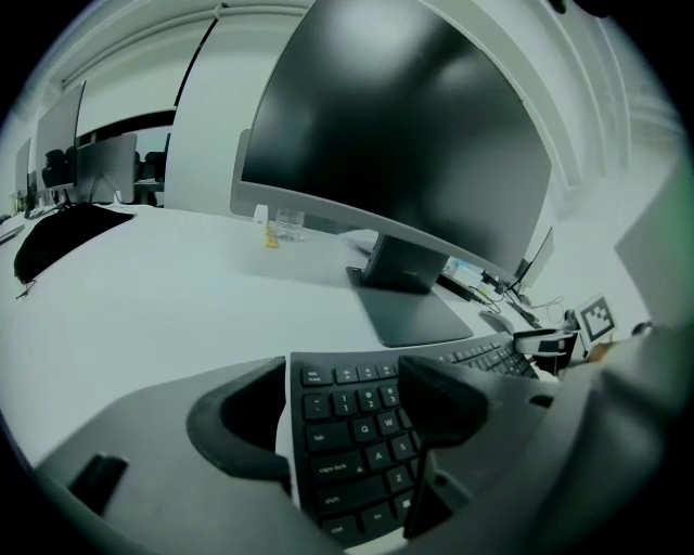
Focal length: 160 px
the surface at 424,273 camera range: 31 cm
the surface at 397,253 camera range: 27 cm
the surface at 288,284 camera range: 24 cm
the surface at 418,204 camera range: 16 cm
the surface at 279,178 camera range: 12 cm
